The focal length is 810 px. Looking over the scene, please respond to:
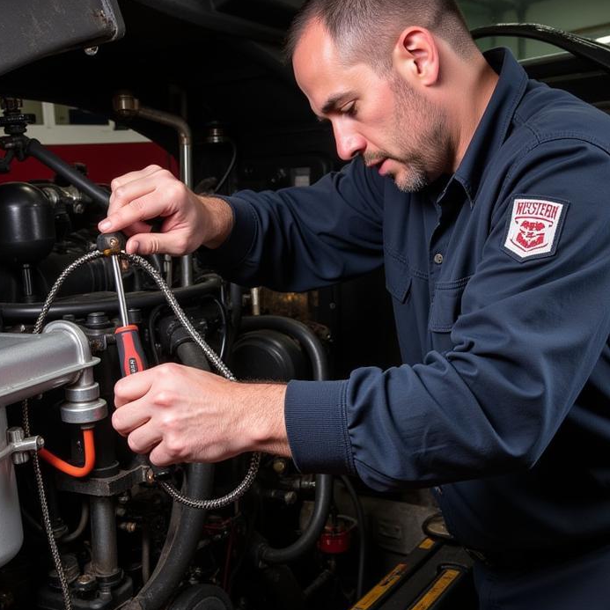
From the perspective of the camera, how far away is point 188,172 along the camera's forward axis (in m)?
1.74

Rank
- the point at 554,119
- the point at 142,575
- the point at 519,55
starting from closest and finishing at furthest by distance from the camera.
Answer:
the point at 554,119 < the point at 142,575 < the point at 519,55

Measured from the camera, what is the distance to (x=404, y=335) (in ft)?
4.76

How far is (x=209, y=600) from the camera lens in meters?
1.33

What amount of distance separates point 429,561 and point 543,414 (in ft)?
2.64

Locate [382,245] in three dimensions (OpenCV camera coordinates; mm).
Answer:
(155, -119, 1618)

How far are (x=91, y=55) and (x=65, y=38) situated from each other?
2.04 feet

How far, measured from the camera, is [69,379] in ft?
3.66

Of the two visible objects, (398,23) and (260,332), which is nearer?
(398,23)

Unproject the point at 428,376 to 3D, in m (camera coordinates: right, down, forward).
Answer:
(0.14, 0.08, 0.88)

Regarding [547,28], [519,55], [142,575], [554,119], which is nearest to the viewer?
[554,119]

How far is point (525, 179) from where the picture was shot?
1004mm

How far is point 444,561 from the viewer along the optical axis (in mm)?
1540

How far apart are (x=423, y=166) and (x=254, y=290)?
0.83 meters

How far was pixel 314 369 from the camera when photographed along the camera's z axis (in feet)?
5.43

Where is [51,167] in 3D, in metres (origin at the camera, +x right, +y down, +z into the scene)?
(-0.44, -0.24, 1.43)

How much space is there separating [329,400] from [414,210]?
594mm

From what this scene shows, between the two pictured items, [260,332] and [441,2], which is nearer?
[441,2]

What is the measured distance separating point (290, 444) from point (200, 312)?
2.34 feet

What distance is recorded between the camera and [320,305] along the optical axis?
6.43ft

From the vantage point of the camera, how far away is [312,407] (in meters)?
0.90

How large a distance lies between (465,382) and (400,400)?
0.07 meters

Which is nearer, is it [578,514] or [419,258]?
[578,514]
